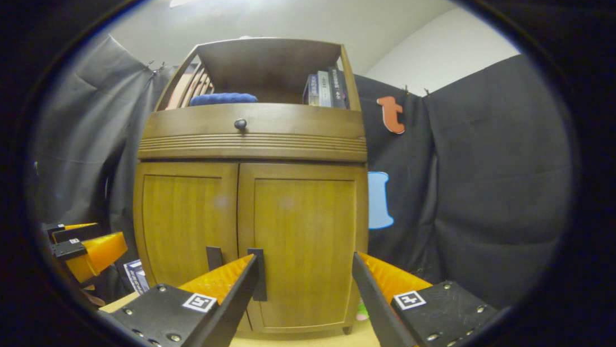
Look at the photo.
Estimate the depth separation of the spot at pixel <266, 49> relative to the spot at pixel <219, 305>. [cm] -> 50.5
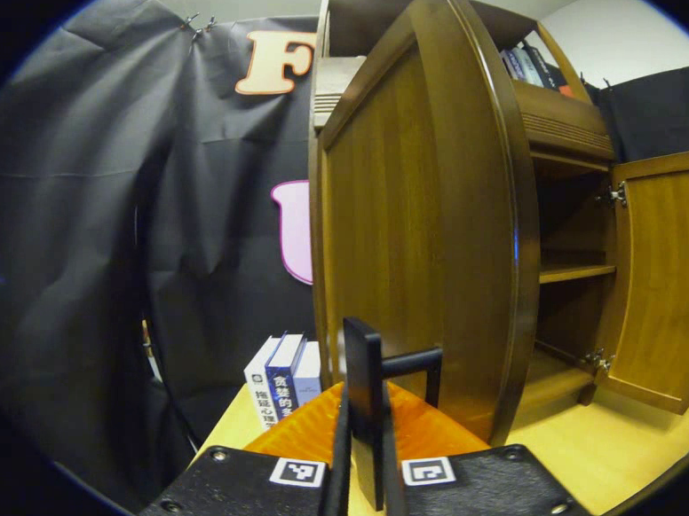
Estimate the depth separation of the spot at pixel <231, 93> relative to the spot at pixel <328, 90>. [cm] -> 31.8
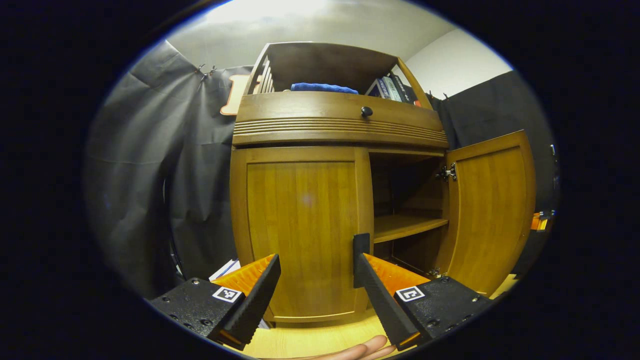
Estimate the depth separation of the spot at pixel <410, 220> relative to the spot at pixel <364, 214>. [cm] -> 14.0
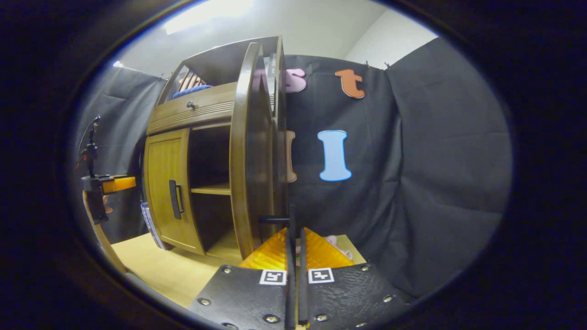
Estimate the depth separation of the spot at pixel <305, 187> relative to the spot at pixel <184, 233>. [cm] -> 38.5
